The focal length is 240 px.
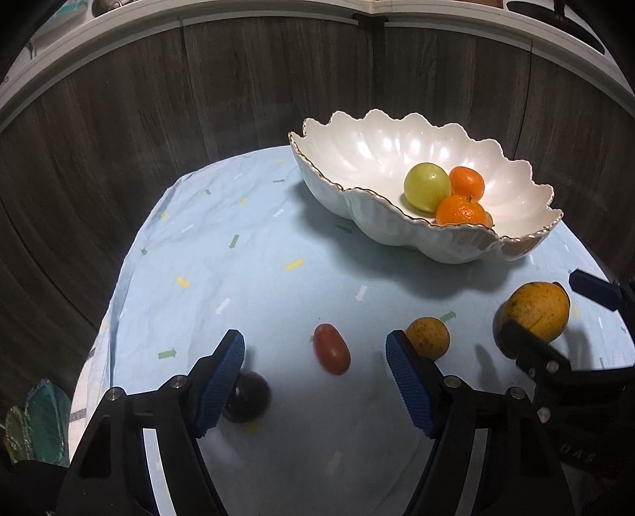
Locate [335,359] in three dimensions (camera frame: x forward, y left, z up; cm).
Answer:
(12.6, -1.1, -4.9)

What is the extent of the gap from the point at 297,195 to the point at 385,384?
0.20 meters

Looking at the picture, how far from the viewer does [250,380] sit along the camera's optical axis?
0.363ft

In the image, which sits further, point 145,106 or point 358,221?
point 145,106

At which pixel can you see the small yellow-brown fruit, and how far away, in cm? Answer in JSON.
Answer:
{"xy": [429, 337], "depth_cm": 12.1}

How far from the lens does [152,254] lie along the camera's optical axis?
0.20 meters

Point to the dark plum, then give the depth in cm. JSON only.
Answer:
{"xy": [248, 397], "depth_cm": 10.5}

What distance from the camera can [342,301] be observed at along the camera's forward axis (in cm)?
16.4

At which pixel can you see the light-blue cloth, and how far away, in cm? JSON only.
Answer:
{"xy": [246, 254], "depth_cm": 19.6}

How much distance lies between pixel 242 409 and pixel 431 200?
21.5cm

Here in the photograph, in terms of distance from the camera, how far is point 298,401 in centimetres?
11.9

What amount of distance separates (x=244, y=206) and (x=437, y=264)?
0.20 m

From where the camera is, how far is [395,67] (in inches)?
16.14

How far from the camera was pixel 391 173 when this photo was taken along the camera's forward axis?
0.28m

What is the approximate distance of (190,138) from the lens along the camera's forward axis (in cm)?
33.7

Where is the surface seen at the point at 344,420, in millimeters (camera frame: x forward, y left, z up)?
(111, -16, -80)

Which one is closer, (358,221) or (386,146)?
(358,221)

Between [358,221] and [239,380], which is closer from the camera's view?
[239,380]

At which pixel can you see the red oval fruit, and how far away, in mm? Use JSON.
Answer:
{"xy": [331, 349], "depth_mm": 128}

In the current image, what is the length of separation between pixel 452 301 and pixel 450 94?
1.576 feet

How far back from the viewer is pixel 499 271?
172 mm
